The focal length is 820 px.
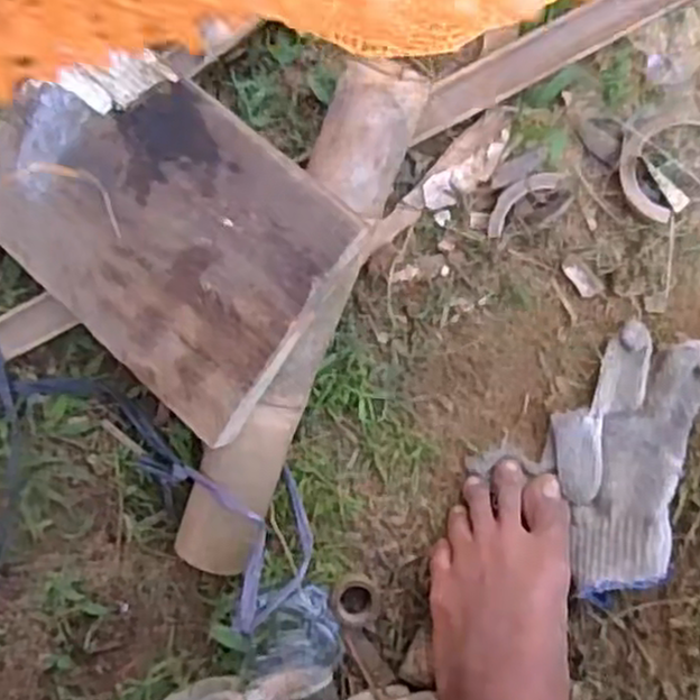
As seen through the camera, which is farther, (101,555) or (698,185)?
(101,555)

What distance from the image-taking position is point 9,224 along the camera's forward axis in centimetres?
61.3

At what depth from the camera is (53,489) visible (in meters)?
0.668

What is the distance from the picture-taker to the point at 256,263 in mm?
529

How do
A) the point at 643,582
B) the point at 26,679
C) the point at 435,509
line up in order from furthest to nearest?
the point at 26,679 > the point at 435,509 > the point at 643,582

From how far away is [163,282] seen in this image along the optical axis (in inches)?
22.00

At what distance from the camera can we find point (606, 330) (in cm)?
60.1

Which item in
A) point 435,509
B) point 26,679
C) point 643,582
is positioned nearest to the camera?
point 643,582

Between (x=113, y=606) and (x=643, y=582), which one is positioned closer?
(x=643, y=582)

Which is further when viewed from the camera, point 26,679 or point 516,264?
point 26,679

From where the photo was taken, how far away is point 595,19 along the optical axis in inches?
22.64

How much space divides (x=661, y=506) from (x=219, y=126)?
39.5cm

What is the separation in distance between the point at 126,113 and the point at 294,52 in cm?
14.8

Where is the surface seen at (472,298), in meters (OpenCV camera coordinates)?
(0.093, -0.038, 0.619)

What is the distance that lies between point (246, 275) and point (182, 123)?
114 millimetres

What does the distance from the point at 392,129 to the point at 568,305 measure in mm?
187

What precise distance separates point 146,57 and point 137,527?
0.350 metres

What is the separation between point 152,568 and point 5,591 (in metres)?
0.127

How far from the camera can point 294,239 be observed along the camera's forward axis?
0.519m

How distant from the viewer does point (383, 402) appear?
629 mm

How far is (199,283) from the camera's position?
0.543 metres

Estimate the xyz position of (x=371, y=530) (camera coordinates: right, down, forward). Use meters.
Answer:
(0.017, 0.138, 0.627)

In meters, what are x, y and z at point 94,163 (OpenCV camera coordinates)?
(-0.179, -0.131, 0.573)
